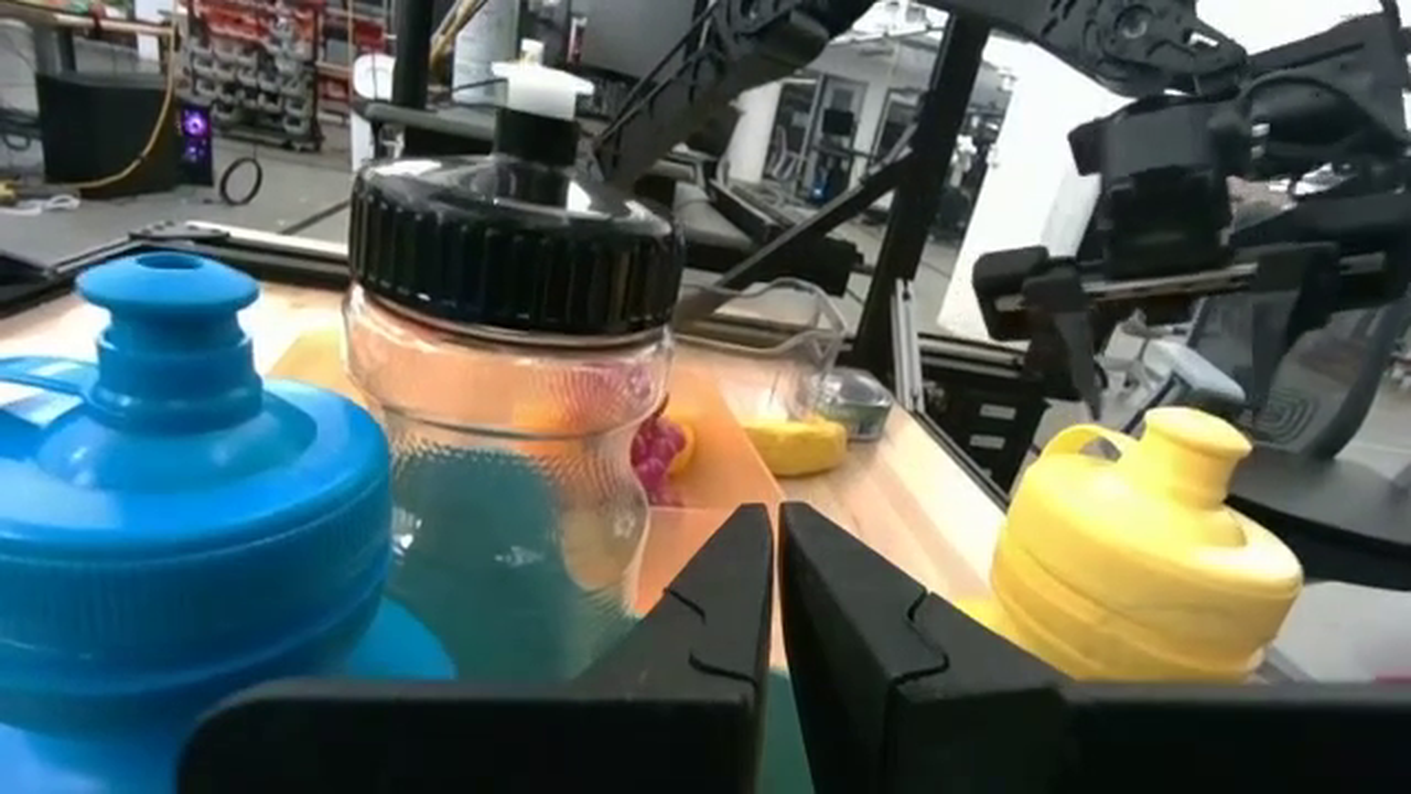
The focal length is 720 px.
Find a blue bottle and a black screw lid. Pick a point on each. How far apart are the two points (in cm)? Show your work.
Blue bottle: pixel (199, 503), depth ≈ 8.0 cm
Black screw lid: pixel (501, 243), depth ≈ 12.2 cm
Gap across the image ≈ 4.5 cm
Depth gap = 12.2 - 8.0 = 4.2 cm
Total distance = √(gap across the image² + depth gap²) = √(4.5² + 4.2²) = 6.2 cm
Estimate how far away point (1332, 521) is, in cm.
148.8
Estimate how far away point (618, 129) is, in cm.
62.3
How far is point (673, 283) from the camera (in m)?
0.150
